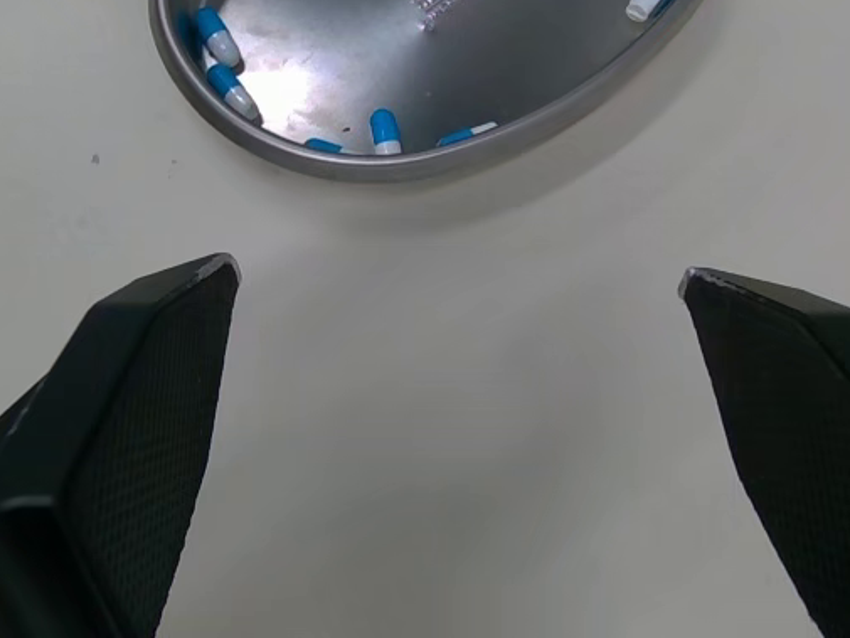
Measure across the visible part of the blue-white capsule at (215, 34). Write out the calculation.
True size ≈ 2.0 cm
Edge pixels: (202, 8), (232, 68)
Size in the image = sqrt((232 - 202)^2 + (68 - 8)^2) = 67 px
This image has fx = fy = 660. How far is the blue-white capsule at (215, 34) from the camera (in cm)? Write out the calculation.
Distance = focal length * true size / size in the image = 660 * 2.0 / 67 = 19.7 cm
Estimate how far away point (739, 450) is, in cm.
8.6
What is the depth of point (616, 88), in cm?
17.5
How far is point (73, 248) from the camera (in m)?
0.177
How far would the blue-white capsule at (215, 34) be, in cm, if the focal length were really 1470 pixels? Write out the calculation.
Distance = focal length * true size / size in the image = 1470 * 2.0 / 67 = 43.9 cm
